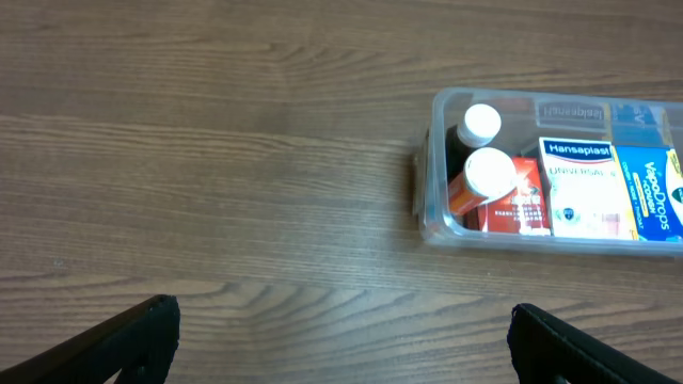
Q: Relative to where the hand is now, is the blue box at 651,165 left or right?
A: Right
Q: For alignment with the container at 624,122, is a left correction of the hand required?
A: No
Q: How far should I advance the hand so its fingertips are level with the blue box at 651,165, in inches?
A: 10.7 in
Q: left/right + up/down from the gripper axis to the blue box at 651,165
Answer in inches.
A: Right by 12.9 in; down by 2.5 in
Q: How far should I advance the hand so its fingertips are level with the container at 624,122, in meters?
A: 0.255 m
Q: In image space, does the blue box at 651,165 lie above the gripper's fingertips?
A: Yes
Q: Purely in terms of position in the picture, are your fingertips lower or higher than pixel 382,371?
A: Higher
